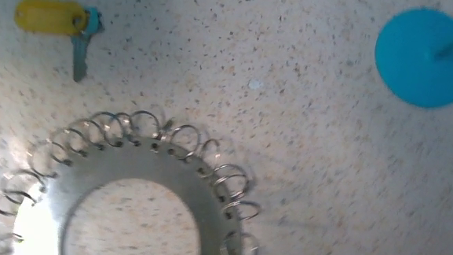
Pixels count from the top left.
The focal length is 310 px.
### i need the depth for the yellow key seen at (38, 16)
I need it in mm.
205

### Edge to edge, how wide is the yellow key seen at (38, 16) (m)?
0.023

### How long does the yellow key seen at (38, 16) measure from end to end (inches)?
1.9

